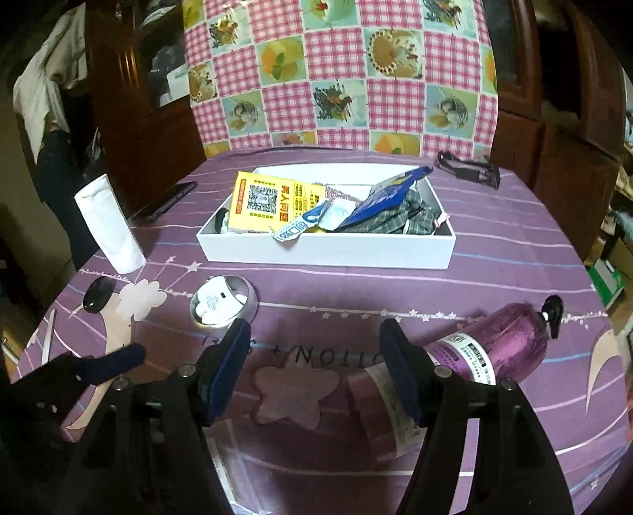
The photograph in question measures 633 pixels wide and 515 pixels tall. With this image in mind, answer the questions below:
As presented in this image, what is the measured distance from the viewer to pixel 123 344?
18.7cm

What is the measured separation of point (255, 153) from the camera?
58.7 centimetres

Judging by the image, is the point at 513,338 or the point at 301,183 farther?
the point at 301,183

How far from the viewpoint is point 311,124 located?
1.672 feet

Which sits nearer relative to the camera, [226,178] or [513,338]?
[513,338]

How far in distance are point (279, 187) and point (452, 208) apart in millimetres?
242

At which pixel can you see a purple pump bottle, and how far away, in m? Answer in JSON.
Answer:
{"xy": [495, 349], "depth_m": 0.098}

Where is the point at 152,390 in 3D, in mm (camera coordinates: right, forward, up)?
(-57, 63, -46)

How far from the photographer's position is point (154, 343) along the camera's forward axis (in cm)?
18.8

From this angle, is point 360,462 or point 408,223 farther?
point 408,223

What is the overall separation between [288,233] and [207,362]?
6.10 inches

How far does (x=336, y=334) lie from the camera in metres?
0.18

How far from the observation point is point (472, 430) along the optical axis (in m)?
0.11

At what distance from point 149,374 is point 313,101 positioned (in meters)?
0.57

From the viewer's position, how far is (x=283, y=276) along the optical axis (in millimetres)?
239

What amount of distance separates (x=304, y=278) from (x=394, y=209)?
0.346 feet

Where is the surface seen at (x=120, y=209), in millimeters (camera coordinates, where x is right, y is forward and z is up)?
(-254, 240, 67)

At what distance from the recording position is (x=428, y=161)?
452 mm
